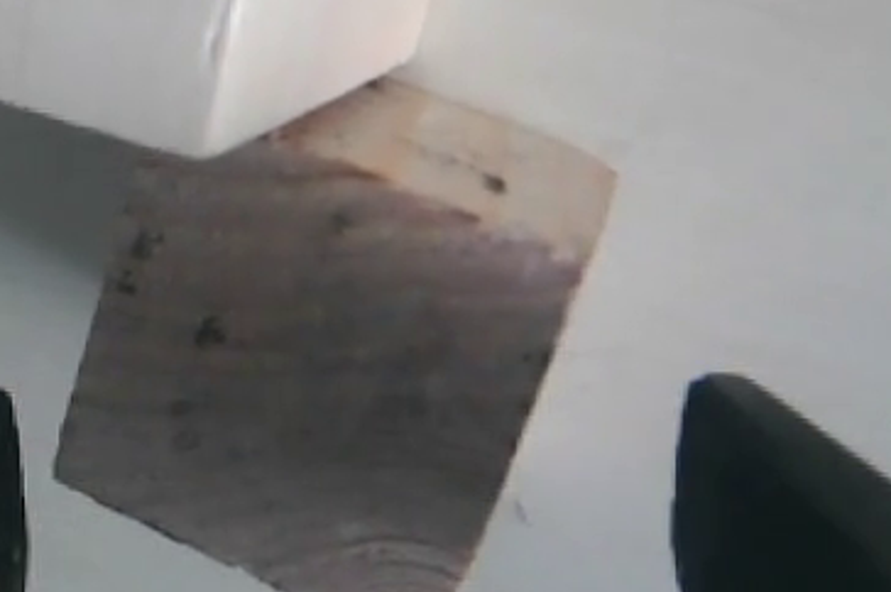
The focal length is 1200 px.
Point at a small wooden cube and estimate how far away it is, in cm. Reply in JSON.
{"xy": [334, 304], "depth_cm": 12.6}
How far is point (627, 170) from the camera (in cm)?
16.7
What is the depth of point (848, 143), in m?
0.158
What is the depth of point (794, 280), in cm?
16.3
